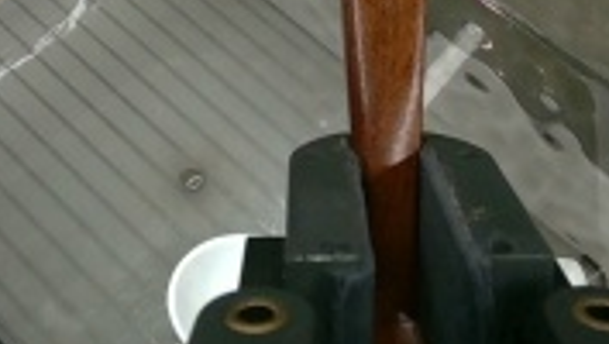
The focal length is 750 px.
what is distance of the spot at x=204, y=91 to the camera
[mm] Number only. 270
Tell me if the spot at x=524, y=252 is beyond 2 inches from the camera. Yes.
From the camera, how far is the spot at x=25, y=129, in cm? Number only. 25.8
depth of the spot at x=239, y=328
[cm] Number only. 6.8
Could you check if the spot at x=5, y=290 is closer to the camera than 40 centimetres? Yes.
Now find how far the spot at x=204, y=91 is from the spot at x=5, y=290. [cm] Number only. 9.4
